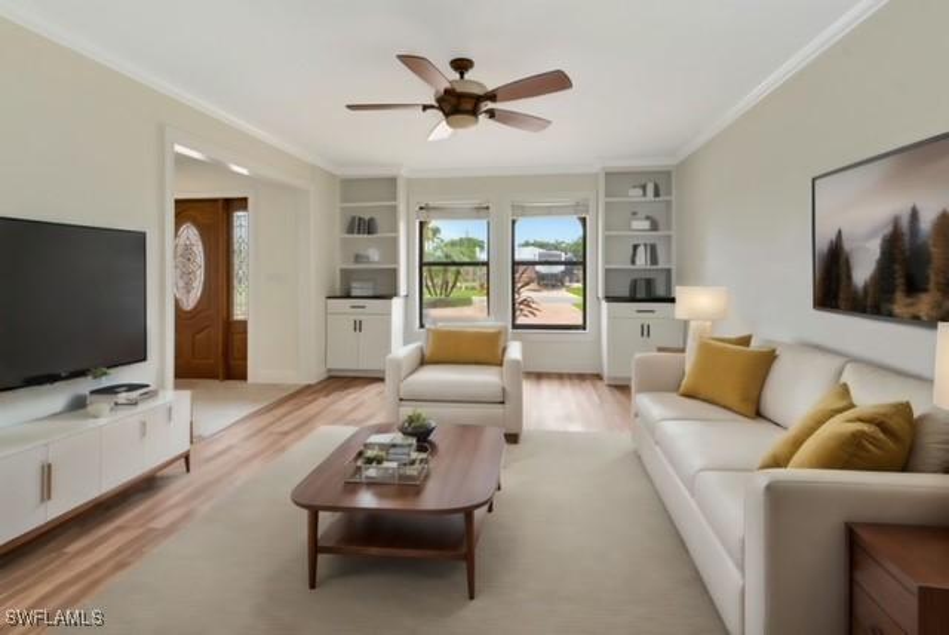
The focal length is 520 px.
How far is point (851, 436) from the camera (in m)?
1.587
